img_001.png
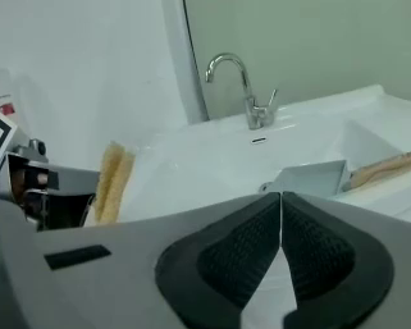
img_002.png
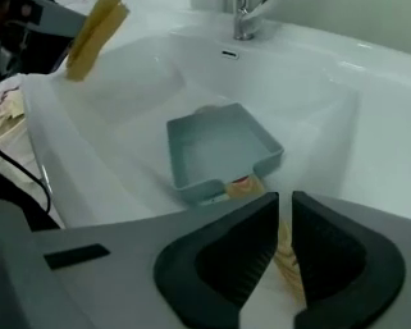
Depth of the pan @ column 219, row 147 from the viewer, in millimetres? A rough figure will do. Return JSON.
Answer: {"result_mm": 373}
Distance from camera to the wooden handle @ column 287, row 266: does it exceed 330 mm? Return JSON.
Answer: {"result": false}
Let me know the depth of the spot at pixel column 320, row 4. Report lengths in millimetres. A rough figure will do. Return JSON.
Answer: {"result_mm": 338}
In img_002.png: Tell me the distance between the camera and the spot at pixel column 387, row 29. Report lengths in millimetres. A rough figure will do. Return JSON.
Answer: {"result_mm": 257}
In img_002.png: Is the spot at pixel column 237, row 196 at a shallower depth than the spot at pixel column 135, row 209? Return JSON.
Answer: {"result": true}
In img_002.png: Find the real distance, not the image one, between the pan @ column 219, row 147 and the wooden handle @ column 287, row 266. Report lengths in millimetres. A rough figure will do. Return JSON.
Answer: {"result_mm": 257}
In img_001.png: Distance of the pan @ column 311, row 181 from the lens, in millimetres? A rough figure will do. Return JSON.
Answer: {"result_mm": 487}
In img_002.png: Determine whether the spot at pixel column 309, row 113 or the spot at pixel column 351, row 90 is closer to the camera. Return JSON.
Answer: {"result": "spot at pixel column 351, row 90"}
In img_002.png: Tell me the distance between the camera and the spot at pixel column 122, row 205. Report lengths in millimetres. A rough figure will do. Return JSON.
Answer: {"result_mm": 329}
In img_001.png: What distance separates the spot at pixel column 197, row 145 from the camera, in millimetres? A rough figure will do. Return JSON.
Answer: {"result_mm": 675}
